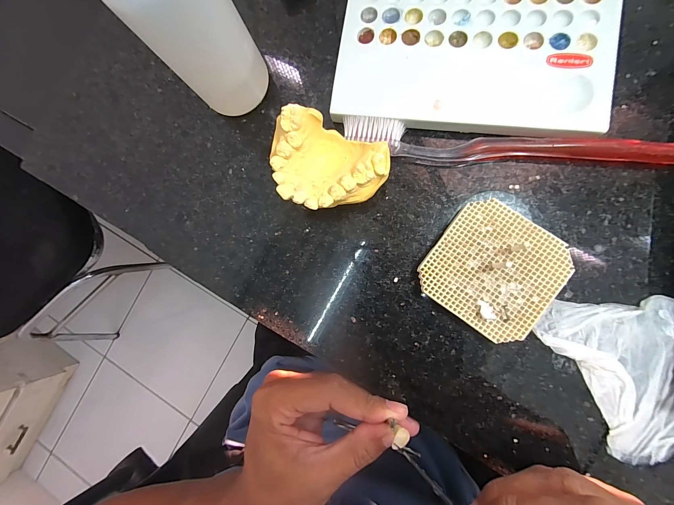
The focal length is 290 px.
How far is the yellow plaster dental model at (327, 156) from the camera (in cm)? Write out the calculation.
Opposite edges: (269, 157), (390, 157)
Physical size ≈ 7.1 cm
Size in pixels = 390 - 269 = 121 px
Depth = focal length * physical size / size in pixels = 290 * 7.1 / 121 = 17.0 cm
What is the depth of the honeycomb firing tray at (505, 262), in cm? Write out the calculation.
Opposite edges: (443, 232), (549, 306)
Physical size ≈ 7.3 cm
Size in pixels = sqrt((549 - 443)^2 + (306 - 232)^2) = 129 px
Depth = focal length * physical size / size in pixels = 290 * 7.3 / 129 = 16.4 cm
